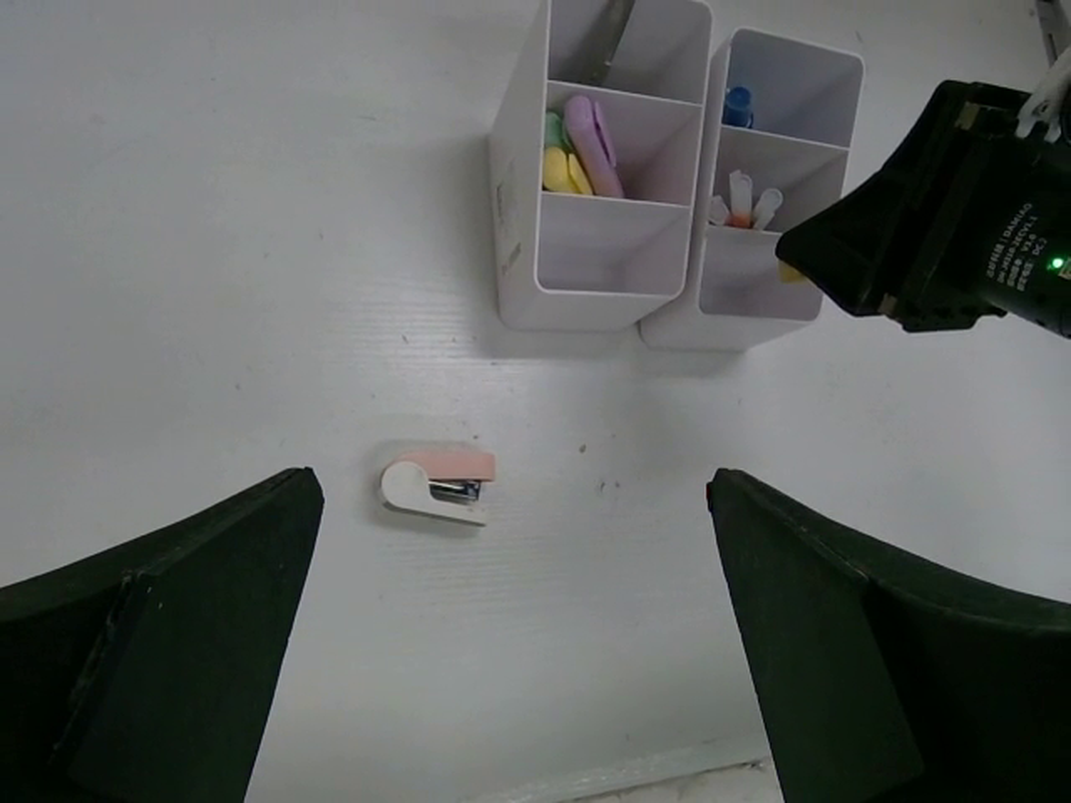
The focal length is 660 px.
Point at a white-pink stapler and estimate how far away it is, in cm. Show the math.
Location: (425, 484)
Opposite edges: (383, 472), (479, 489)
Size in the image = √((479 - 383)² + (489 - 472)²) = 97 px
Actual size ≈ 5.5 cm
Distance = focal length · actual size / size in the image = 660 · 5.5 / 97 = 37.4 cm
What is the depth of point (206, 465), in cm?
34.8
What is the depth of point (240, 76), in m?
0.393
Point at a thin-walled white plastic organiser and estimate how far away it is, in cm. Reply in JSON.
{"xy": [586, 263], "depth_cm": 43.1}
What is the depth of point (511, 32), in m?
0.464
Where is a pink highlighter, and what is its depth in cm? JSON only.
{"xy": [586, 124], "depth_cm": 33.2}
